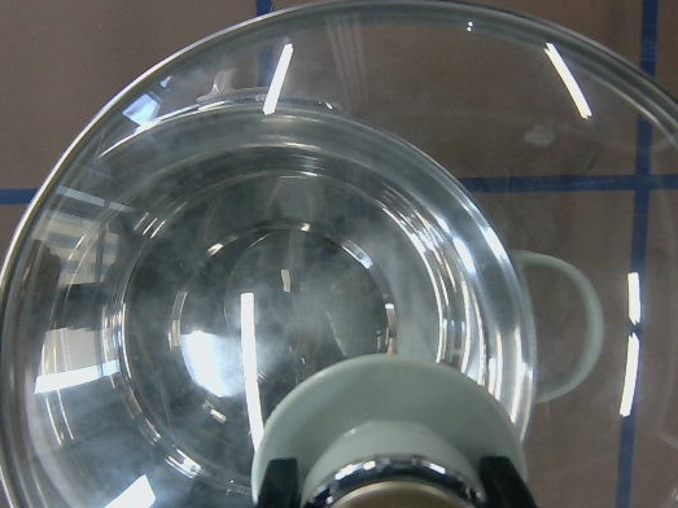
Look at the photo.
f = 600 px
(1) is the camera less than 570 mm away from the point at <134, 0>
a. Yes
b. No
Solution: a
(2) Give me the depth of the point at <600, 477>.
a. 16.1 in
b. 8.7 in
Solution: a
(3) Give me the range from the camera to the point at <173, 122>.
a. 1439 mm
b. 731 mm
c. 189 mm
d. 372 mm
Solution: c
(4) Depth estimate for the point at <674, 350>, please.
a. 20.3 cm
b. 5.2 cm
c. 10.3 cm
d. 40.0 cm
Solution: d
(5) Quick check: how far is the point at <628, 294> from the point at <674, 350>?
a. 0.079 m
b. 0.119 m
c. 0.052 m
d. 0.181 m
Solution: c
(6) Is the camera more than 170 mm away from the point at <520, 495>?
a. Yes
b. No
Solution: b
